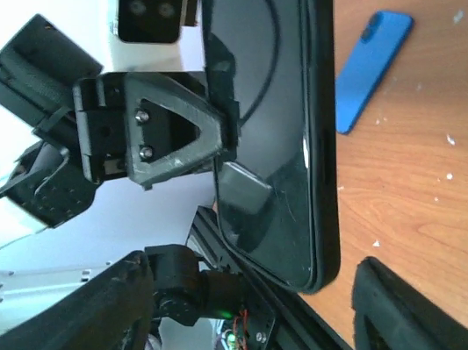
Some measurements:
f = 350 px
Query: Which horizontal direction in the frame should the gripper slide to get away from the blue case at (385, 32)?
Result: Left
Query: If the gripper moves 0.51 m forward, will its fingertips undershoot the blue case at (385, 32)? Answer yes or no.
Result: No
